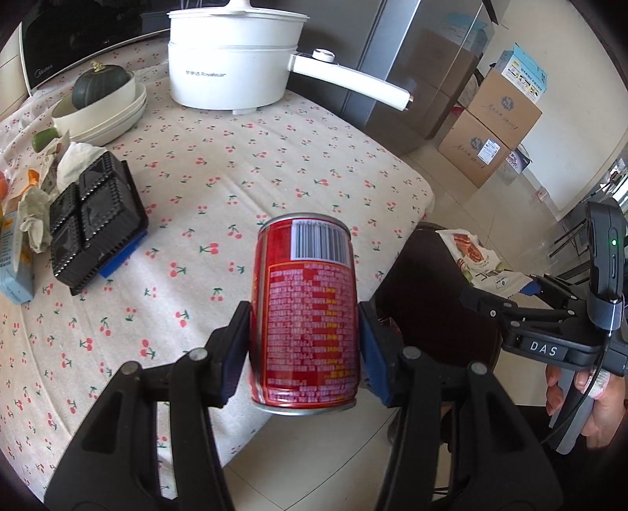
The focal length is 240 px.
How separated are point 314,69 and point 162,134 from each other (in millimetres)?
251

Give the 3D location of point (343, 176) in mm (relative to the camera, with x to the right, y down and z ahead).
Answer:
(51, -90, 296)

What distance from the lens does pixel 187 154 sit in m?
0.26

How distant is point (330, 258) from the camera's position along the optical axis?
10.2cm

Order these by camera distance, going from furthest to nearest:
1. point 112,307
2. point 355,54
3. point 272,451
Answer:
point 355,54, point 272,451, point 112,307

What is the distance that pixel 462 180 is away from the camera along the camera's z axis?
1004 millimetres

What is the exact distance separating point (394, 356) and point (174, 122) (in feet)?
1.27

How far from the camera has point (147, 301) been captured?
0.558ft

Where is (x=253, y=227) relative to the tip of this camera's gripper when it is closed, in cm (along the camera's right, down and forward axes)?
(-4.7, -5.3, 9.3)

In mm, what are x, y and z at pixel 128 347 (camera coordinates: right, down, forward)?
(-142, 82, 146)

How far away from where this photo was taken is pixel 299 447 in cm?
36.3

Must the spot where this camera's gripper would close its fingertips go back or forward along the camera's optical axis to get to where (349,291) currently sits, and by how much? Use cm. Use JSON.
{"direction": "back", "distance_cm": 2.8}

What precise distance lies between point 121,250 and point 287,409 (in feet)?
0.59

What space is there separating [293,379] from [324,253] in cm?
5.3

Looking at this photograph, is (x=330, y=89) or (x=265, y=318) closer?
(x=265, y=318)

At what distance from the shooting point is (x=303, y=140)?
0.33 metres

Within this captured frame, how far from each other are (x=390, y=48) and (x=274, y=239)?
0.47 metres

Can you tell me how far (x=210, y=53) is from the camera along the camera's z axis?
231 mm

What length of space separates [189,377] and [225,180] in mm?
226

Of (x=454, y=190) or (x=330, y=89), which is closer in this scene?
(x=330, y=89)

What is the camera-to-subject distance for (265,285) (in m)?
0.10

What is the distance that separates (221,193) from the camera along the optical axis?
0.783 ft

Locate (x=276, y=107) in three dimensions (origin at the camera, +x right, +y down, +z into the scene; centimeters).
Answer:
(-4.8, -24.2, 36.8)

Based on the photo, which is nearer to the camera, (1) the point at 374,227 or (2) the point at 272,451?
(1) the point at 374,227

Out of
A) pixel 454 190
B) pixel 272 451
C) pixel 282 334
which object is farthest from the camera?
pixel 454 190

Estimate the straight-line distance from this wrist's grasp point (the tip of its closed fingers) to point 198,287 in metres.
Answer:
0.10

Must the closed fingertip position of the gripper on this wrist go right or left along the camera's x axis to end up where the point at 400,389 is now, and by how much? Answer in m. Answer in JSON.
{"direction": "right", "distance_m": 0.031}
